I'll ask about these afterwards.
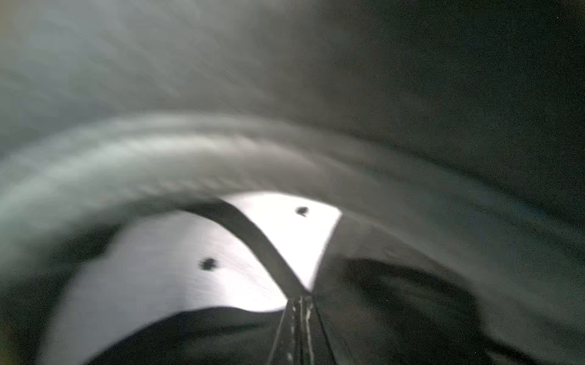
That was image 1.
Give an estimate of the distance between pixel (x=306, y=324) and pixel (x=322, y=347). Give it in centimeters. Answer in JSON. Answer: {"estimate_cm": 1.2}
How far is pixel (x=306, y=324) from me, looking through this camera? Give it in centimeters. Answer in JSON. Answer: {"estimate_cm": 7.4}
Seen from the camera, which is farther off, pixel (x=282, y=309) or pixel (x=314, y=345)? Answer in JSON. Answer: {"estimate": "pixel (x=282, y=309)"}
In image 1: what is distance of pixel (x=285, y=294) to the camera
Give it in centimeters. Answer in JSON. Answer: {"estimate_cm": 13.9}
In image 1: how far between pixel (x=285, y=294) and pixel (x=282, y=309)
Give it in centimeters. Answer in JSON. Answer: {"estimate_cm": 0.8}
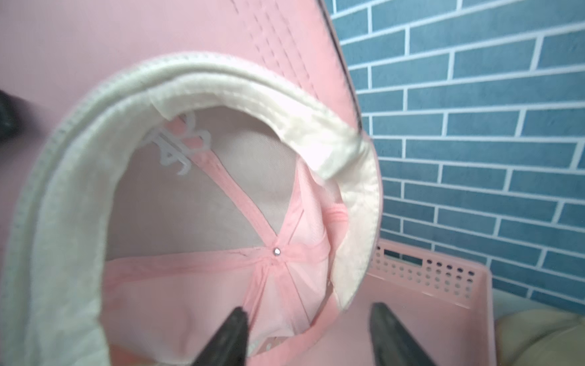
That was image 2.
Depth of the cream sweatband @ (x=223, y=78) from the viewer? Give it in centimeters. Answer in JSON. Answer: {"estimate_cm": 9.5}
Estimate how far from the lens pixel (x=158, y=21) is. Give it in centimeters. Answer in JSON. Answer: {"estimate_cm": 9.9}
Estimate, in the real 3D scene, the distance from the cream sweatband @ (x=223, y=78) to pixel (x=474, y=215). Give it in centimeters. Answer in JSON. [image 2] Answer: {"estimate_cm": 47.1}
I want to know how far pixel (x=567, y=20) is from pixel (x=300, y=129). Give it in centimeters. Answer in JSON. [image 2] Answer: {"estimate_cm": 38.3}
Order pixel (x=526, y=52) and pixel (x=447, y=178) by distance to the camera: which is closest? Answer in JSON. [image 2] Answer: {"estimate": "pixel (x=526, y=52)"}
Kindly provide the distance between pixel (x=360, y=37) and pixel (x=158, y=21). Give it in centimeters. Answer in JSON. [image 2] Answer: {"estimate_cm": 40.4}
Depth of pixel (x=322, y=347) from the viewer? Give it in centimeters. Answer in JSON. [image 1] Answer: {"estimate_cm": 6.3}
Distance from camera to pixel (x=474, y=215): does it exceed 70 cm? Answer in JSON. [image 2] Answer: {"estimate": false}
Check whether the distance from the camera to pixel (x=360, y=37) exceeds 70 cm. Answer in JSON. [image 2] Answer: {"estimate": false}
